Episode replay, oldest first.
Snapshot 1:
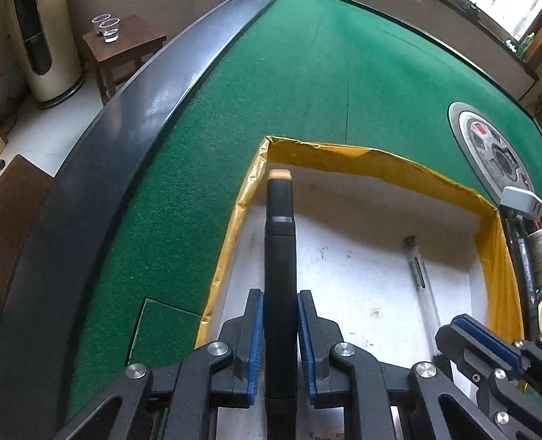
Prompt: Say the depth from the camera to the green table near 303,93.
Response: 0.225 m

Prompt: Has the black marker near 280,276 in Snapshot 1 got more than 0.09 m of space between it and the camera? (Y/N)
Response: Y

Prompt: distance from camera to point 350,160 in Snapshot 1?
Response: 0.154 m

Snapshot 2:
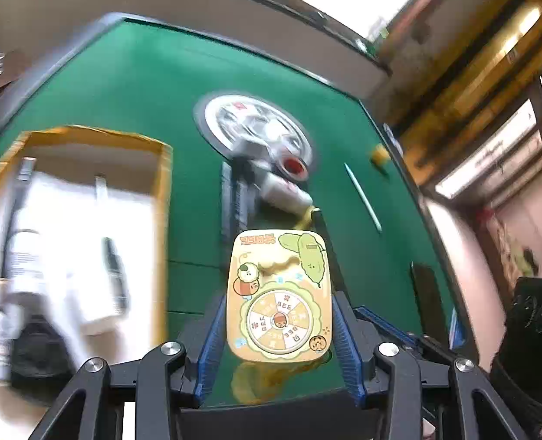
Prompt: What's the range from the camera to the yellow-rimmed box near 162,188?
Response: 0.245 m

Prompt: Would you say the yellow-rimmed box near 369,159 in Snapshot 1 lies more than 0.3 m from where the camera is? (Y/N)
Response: N

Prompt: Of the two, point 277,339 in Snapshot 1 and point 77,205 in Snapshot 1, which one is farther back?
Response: point 77,205 in Snapshot 1

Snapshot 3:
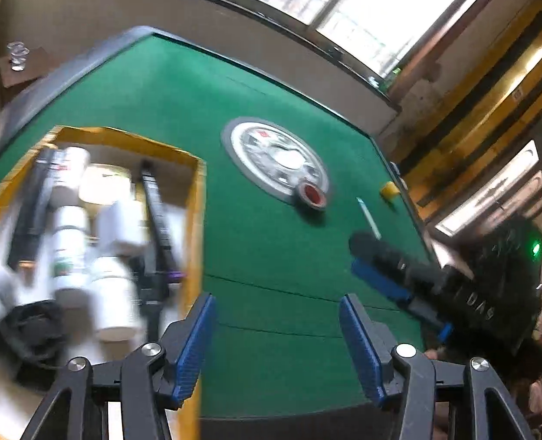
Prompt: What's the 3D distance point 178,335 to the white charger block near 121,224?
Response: 0.139 m

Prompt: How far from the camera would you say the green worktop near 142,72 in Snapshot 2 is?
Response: 0.397 m

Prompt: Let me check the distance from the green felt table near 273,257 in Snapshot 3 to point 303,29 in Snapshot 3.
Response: 1.459 m

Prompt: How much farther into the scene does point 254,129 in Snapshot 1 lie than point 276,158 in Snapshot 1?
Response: 0.037 m

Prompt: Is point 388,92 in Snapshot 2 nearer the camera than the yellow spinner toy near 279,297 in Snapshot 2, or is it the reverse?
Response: the yellow spinner toy near 279,297 in Snapshot 2

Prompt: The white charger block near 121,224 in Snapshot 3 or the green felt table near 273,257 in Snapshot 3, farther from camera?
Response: the green felt table

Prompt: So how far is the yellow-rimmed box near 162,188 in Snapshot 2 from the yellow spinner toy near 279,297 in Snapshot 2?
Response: 0.184 m

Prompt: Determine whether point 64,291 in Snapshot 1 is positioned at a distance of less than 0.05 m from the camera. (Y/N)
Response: N

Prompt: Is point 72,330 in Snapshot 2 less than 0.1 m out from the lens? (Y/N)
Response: N

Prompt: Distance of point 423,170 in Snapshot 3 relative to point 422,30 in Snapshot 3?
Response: 1.000 m

